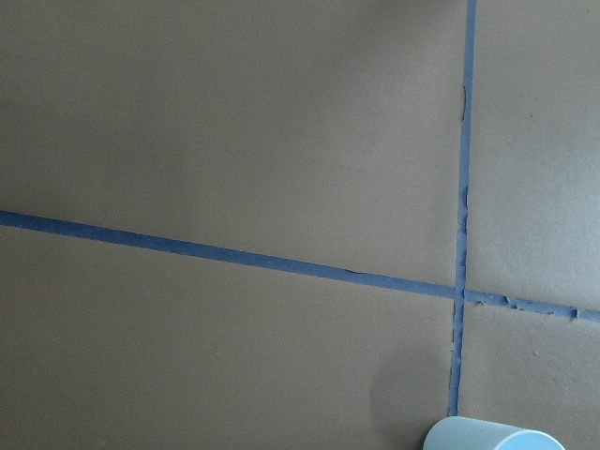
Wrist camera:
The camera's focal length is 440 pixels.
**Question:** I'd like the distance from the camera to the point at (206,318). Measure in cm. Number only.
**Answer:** 31.5

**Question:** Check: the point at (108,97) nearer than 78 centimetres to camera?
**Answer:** yep

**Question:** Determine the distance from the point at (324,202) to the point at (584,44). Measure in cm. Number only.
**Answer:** 35.0

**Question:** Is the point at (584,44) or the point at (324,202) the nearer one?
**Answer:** point at (324,202)

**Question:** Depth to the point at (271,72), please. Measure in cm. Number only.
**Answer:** 35.9

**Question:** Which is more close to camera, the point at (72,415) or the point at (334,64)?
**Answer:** point at (72,415)

